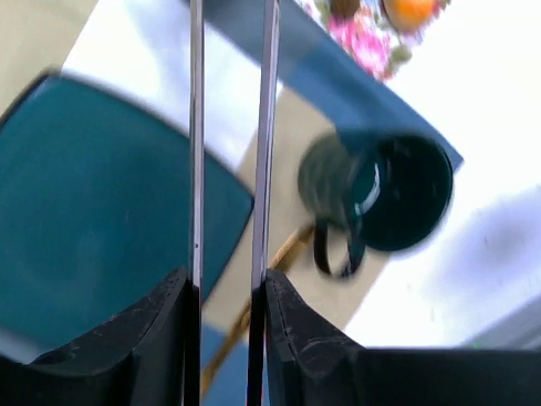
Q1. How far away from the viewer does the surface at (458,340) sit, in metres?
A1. I'd say 0.486m.

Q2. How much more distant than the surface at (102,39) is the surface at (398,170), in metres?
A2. It's 0.068m deeper.

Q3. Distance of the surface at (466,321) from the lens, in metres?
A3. 0.484m.

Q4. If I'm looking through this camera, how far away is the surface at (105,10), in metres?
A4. 0.286m.

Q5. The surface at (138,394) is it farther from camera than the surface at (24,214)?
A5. No.

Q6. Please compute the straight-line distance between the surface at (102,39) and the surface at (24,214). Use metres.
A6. Roughly 0.128m in a straight line.

